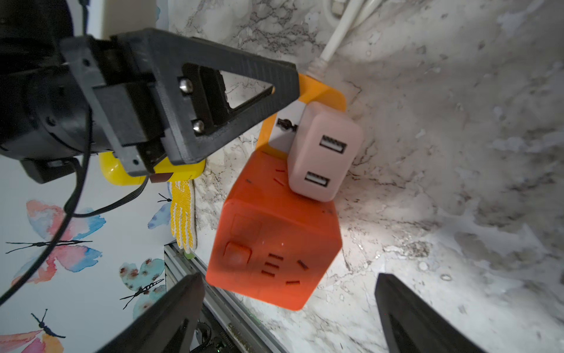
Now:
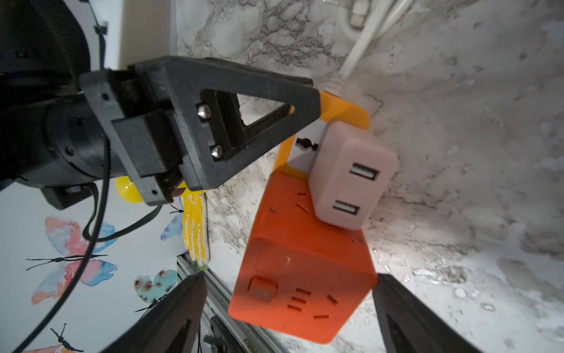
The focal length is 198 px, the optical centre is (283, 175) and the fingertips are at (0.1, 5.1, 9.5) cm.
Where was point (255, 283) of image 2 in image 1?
[229, 247]
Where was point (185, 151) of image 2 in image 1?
[167, 123]
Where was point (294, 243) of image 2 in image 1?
[267, 209]
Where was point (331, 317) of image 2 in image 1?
[301, 282]
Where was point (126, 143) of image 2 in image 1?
[107, 111]
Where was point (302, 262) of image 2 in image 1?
[274, 228]
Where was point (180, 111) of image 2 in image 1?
[162, 83]
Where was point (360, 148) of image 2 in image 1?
[329, 121]
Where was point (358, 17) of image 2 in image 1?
[339, 5]
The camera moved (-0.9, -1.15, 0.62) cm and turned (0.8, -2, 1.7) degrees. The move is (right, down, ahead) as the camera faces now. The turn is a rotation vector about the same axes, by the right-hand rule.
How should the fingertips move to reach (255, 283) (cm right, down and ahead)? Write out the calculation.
Same point in image 1: (229, 247)
Lens distortion: small
With the camera's turn undone = (229, 247) rotated by (-0.8, 2, -1.7) degrees = (238, 251)
Shift in y = 251 - 283 = -32 px
Pixels from centre = 251 - 175 = 76 px
Depth = (focal length × move down - pixels from centre × move ahead) / shift = (198 × (-1.15) - 76 × 0.62) / (-32) = (-227.7 - 47.12) / (-32) = -274.82 / (-32) = 8.6 cm
Right of the camera ≈ -1.2 cm
Down from the camera ≈ 4.4 cm
From the fingertips = (right, down, depth) - fingertips = (-1.2, 4.4, 8.6) - (0.1, 5.1, 9.5) = (-1.3, -0.7, -0.9) cm
Would the fingertips close on that exact spot? maybe
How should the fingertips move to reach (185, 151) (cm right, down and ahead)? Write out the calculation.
Same point in image 1: (167, 123)
Lens distortion: small, but non-square pixels can throw off triangulation
Depth by eye ≈ 10.4 cm
Right of the camera = (x - centre x) × depth / focal length = (185 - 283) × 10.4 / 198 = -5.1 cm
Down from the camera = (y - centre y) × depth / focal length = (151 - 175) × 10.4 / 198 = -1.3 cm
From the fingertips = (right, down, depth) - fingertips = (-5.1, -1.3, 10.4) - (0.1, 5.1, 9.5) = (-5.2, -6.4, 0.9) cm
Would the fingertips close on that exact spot? no
